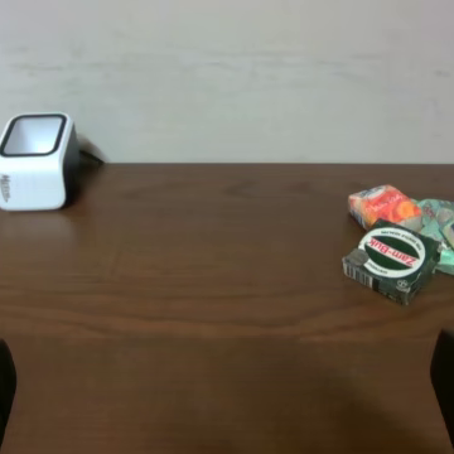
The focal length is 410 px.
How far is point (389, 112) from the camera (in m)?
0.58
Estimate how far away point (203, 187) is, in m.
0.55
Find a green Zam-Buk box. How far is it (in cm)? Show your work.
Location: (391, 262)
Edges: (360, 242), (429, 278)
Apparent size = √((429 − 360)² + (278 − 242)²) = 78 px
Real size ≈ 6.5 cm
Distance from the camera = focal length × real size ÷ apparent size = 410 × 6.5 ÷ 78 = 34.2 cm
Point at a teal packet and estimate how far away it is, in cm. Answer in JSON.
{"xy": [450, 265], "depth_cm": 38.1}
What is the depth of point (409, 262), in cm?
35.5
